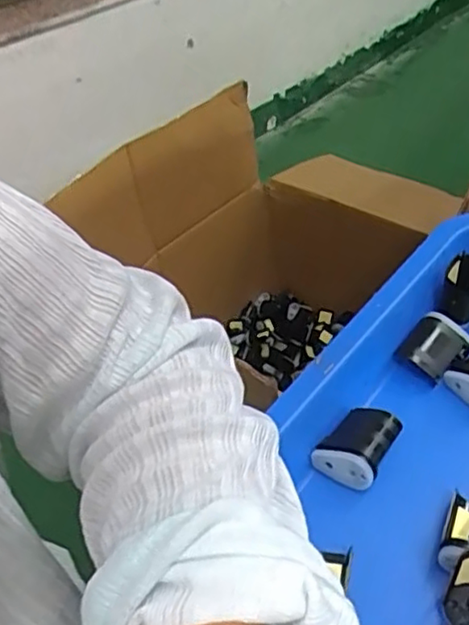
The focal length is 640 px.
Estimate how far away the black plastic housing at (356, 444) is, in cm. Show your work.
Endpoints: (374, 408), (334, 481)
Physical size ≈ 4.5 cm
Apparent size = sqrt((374 - 334)^2 + (481 - 408)^2) = 83 px
Distance = focal length * physical size / apparent size = 640 * 4.5 / 83 = 34.7 cm
